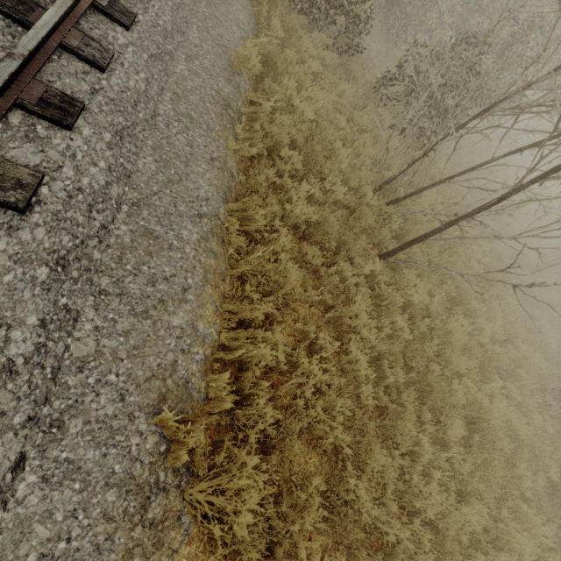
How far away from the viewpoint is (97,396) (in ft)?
6.93

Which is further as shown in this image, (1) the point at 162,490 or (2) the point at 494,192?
(2) the point at 494,192

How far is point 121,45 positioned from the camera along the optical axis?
11.1 feet

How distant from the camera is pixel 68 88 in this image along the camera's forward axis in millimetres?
2775

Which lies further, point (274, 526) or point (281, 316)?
point (281, 316)

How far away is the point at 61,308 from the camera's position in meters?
2.13

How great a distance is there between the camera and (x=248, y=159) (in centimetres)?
499

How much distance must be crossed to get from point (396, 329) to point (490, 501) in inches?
124

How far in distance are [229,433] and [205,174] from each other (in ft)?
9.97

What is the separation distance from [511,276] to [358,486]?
11861 mm

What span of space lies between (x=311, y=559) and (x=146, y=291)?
3258 mm

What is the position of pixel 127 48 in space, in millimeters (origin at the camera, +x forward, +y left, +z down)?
(3426, 1868, -2832)

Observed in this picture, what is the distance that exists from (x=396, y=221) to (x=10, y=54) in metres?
6.99

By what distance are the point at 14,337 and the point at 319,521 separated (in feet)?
10.9

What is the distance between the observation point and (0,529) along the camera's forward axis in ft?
5.35

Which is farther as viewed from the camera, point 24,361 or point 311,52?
point 311,52

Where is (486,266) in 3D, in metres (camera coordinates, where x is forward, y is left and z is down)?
(9.42, -6.93, -0.49)

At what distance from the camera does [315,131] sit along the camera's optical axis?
5996 millimetres

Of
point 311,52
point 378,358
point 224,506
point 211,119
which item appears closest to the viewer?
point 224,506

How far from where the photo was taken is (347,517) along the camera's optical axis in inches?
121

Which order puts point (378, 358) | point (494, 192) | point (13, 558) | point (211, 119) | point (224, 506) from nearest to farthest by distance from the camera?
point (13, 558)
point (224, 506)
point (211, 119)
point (378, 358)
point (494, 192)

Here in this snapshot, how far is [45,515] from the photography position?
1745mm

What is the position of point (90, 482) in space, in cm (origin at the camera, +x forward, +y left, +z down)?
(192, 130, 138)
